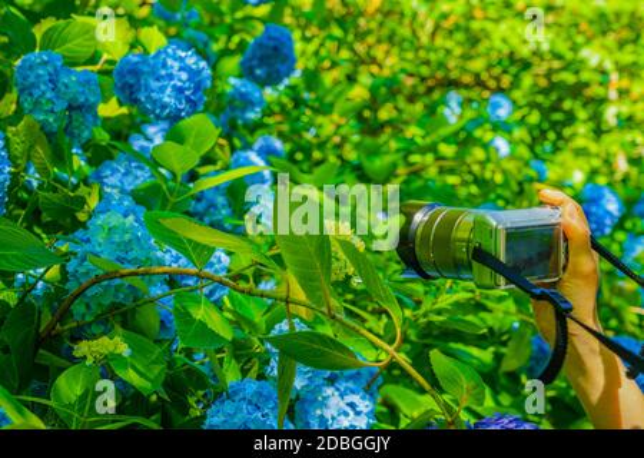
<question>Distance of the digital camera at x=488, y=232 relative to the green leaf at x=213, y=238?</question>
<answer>The direct distance between the green leaf at x=213, y=238 and the digital camera at x=488, y=232 works out to 0.22 m.</answer>
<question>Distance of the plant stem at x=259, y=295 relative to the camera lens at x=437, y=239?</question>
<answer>The direct distance between the camera lens at x=437, y=239 and the plant stem at x=259, y=295 works out to 0.18 m.</answer>
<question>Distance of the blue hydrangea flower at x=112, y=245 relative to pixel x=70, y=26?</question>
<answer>The direct distance between pixel x=70, y=26 and the blue hydrangea flower at x=112, y=245 works out to 0.33 m.</answer>
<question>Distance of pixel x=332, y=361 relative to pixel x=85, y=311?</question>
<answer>The direct distance between pixel x=85, y=311 and pixel x=332, y=361 works out to 0.24 m.</answer>
